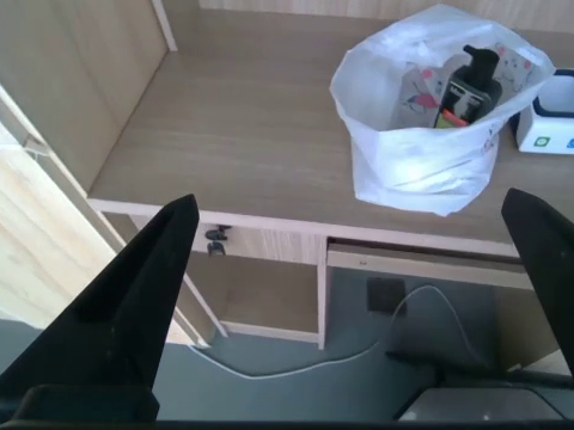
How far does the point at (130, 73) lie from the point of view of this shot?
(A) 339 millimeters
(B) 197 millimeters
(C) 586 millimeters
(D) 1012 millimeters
(C) 586 millimeters
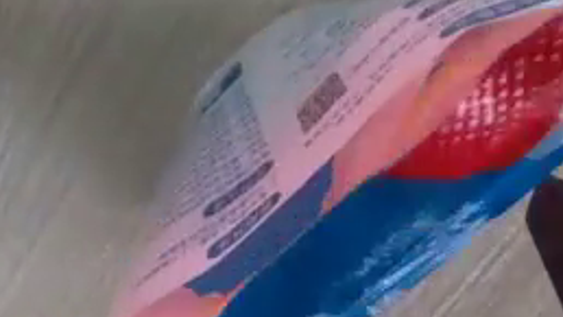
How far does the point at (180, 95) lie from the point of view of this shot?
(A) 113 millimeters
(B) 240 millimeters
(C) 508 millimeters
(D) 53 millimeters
(B) 240 millimeters
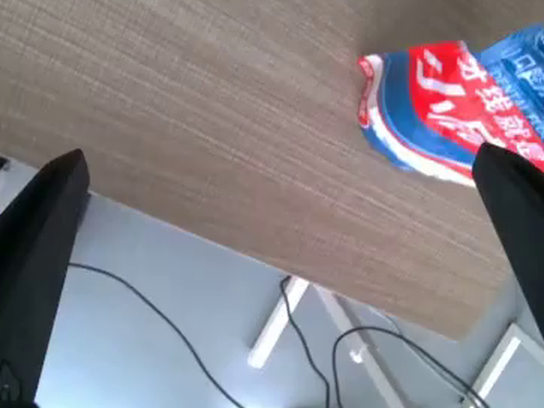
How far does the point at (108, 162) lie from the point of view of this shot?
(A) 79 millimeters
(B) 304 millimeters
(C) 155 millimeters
(B) 304 millimeters
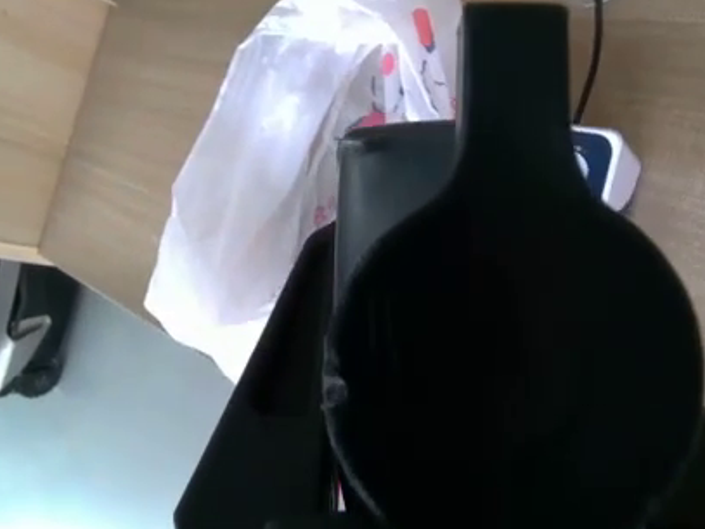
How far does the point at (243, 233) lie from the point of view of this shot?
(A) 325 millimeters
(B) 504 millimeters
(B) 504 millimeters
